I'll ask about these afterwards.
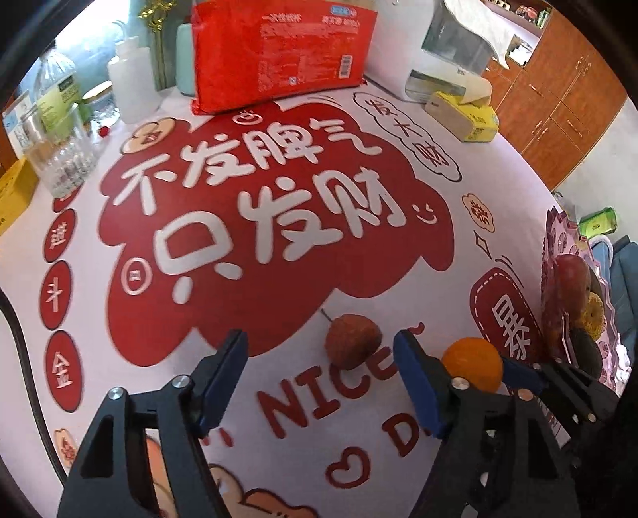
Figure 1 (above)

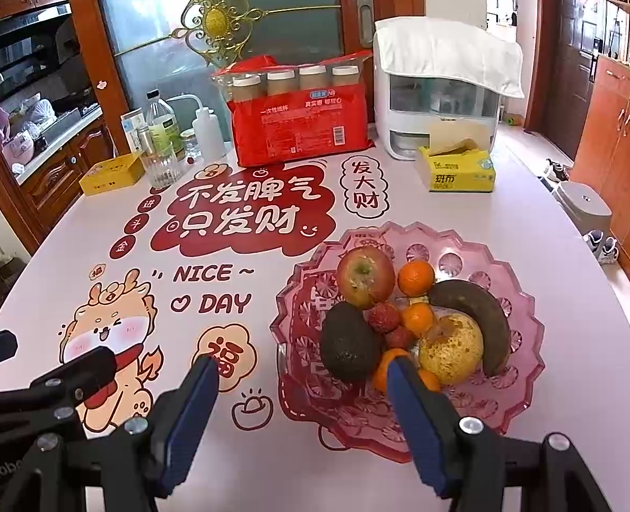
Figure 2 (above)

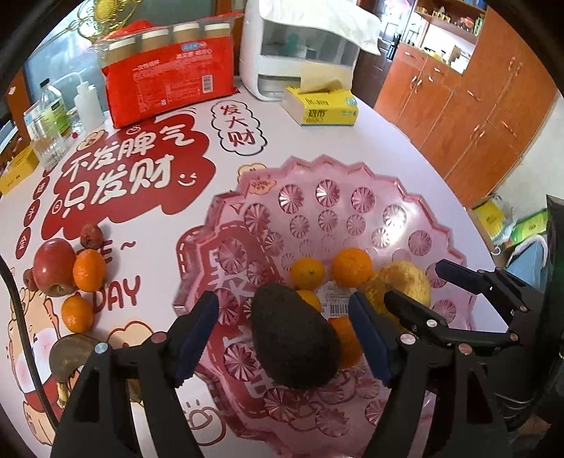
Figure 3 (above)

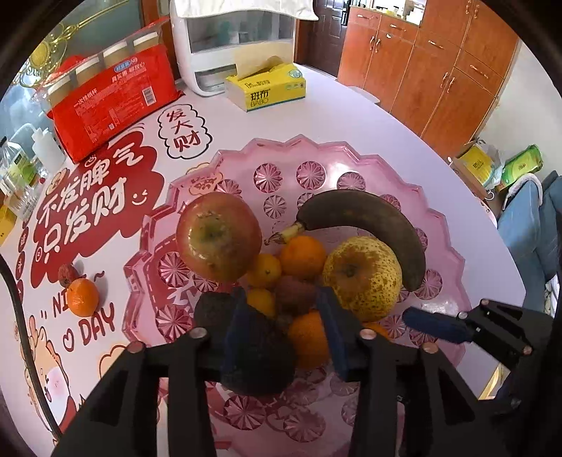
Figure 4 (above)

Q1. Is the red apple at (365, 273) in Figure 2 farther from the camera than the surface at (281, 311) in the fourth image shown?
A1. yep

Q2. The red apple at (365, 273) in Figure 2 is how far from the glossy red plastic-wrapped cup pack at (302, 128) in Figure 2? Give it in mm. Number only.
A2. 411

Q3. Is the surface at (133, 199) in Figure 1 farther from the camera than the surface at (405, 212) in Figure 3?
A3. nope

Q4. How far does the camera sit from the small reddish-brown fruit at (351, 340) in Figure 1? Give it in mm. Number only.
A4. 125

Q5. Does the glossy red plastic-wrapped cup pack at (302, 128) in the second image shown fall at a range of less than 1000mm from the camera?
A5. yep

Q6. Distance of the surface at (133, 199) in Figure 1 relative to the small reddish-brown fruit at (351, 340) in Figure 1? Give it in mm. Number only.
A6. 211

